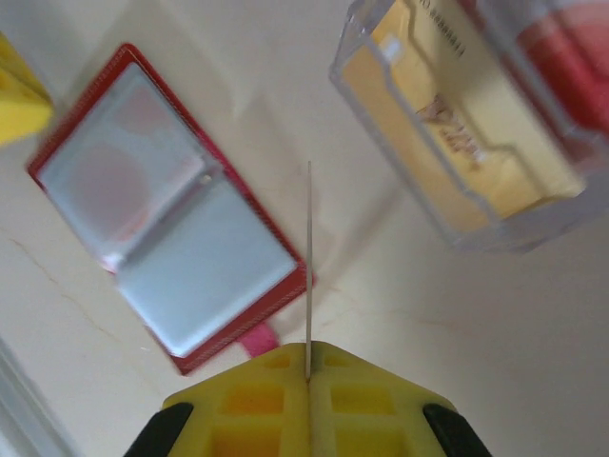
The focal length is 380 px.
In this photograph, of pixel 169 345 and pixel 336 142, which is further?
pixel 169 345

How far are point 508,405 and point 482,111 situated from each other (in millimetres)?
143

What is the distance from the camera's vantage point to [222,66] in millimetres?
185

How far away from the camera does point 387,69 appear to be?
0.14 meters

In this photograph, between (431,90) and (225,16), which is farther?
(225,16)

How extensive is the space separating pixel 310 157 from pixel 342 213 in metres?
0.03

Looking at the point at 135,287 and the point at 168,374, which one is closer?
the point at 135,287

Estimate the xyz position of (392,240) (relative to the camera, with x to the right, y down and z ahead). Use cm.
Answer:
(4.3, 0.6, 18.1)

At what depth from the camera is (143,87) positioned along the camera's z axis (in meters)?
0.19

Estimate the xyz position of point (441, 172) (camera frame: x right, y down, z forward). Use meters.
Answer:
(0.058, -0.023, 0.155)

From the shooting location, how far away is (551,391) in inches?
6.90

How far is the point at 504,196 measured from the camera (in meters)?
0.14

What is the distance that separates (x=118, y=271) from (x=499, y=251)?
0.651 feet

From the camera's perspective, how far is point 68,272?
234 millimetres

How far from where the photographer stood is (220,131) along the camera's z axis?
0.19 metres

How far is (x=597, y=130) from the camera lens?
11.5 cm

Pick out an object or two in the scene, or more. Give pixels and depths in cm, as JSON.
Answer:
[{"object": "card holder", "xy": [162, 209], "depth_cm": 19.8}]

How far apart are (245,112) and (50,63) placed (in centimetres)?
12.0
